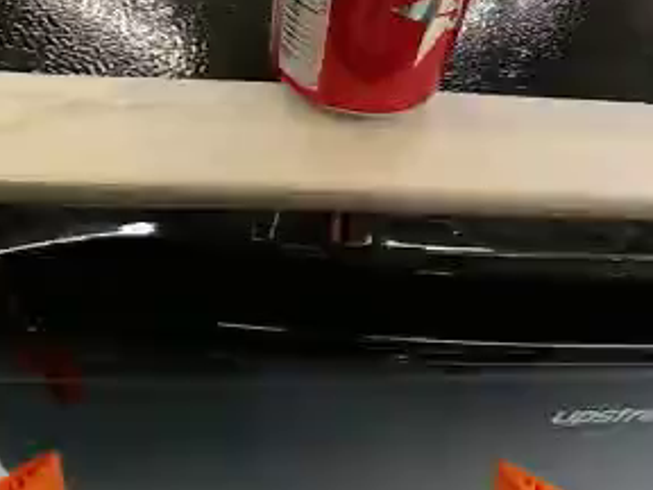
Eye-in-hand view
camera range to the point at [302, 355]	15.3 cm
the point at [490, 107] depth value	20.1 cm
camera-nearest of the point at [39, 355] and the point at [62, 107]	The point at [39, 355]
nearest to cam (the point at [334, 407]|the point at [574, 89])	The point at [334, 407]
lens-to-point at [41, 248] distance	13.9 cm
